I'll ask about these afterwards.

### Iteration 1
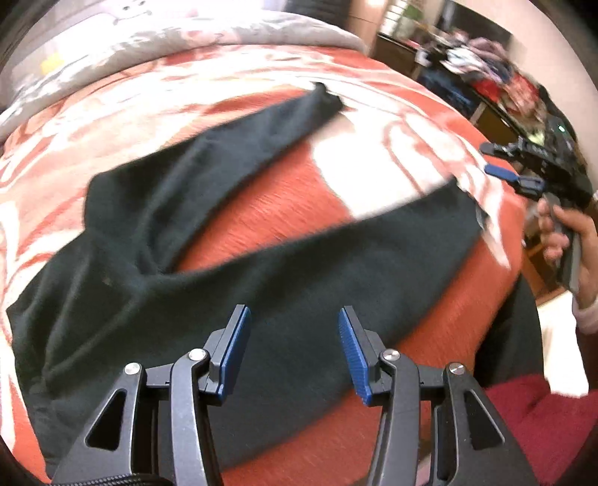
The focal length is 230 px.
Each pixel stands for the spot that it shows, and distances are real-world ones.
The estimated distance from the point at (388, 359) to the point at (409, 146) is 45.3 cm.

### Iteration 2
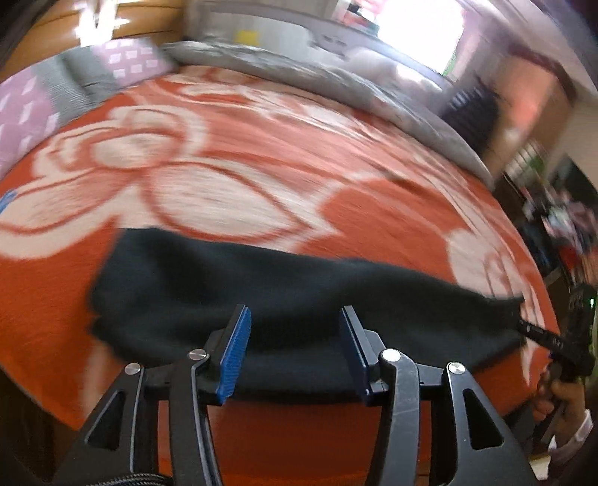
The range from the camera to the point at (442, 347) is 23.0 cm.
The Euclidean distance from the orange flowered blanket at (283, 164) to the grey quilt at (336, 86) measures 69.8 cm.

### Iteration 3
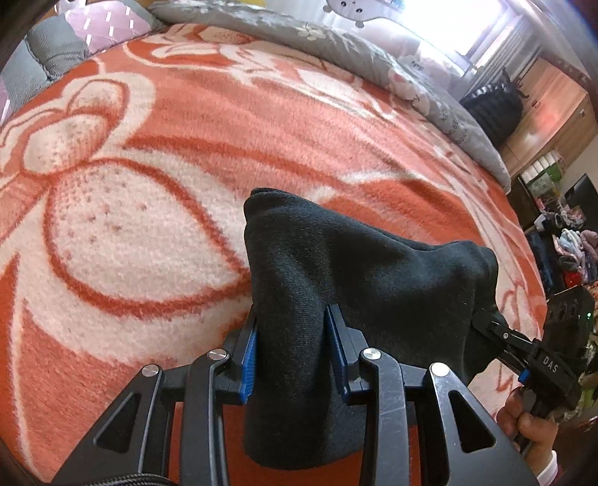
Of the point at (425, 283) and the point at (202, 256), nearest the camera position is the point at (425, 283).
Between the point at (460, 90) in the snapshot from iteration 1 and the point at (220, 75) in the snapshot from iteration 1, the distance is 184.5 cm.
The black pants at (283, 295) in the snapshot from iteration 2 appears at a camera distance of 21.1 cm.
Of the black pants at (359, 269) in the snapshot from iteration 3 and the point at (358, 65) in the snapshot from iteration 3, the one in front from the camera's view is the black pants at (359, 269) in the snapshot from iteration 3.
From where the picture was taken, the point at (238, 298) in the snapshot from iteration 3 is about 17.7 cm away.
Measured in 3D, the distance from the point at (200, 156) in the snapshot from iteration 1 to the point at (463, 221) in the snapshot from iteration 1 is 41.8 cm.
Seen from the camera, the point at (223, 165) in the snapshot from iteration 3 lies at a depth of 23.5 cm.
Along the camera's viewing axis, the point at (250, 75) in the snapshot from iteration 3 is 36.9 cm out.
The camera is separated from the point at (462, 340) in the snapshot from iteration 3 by 12.8 cm.
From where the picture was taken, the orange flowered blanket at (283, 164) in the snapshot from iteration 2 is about 41.1 cm away.
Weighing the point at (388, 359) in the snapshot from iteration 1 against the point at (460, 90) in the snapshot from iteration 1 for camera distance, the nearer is the point at (388, 359) in the snapshot from iteration 1.
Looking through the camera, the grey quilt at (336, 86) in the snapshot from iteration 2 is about 79.5 cm away.
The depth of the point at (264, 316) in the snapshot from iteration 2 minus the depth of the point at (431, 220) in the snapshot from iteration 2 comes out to -26.0 cm.
